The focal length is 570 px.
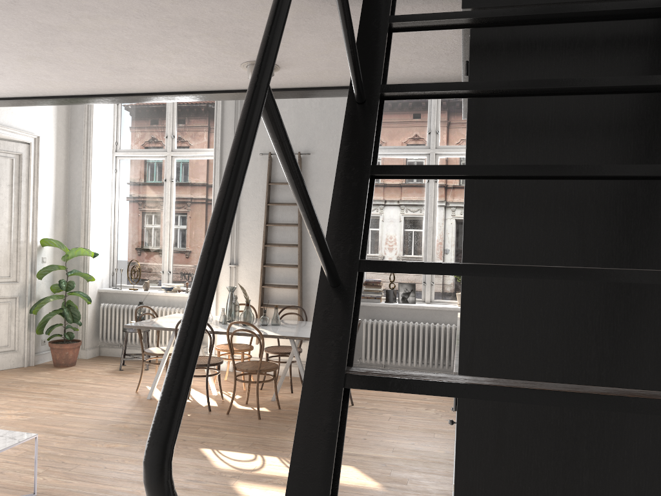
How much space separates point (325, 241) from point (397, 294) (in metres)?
6.42

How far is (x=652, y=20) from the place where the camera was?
1.51 meters

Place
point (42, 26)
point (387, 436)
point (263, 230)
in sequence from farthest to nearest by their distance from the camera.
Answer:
1. point (263, 230)
2. point (387, 436)
3. point (42, 26)

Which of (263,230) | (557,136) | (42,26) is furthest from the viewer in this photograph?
(263,230)

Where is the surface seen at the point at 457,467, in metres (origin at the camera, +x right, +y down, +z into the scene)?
(0.36, 0.61, 1.63)

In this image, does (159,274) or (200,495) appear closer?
(200,495)

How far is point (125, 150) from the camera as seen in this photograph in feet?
27.0

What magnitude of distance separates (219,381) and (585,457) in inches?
189

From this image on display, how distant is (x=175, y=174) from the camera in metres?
8.08

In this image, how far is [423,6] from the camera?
1.94 meters

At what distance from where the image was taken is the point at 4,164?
6.97m

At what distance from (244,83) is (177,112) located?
18.1 ft

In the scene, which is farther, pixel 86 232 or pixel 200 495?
pixel 86 232

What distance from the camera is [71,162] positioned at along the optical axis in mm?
7865

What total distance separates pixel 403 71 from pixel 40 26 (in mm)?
1523

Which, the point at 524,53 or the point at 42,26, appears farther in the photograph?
the point at 42,26

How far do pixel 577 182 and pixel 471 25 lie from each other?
1.68 feet

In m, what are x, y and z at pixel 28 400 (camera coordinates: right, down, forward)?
(-3.04, 1.48, 5.76)

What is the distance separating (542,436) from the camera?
1584mm

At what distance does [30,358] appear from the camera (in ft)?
23.9

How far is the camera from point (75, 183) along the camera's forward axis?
786 cm

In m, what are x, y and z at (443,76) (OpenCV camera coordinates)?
(0.53, -0.83, 2.71)

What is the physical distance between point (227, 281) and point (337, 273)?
6.36 m
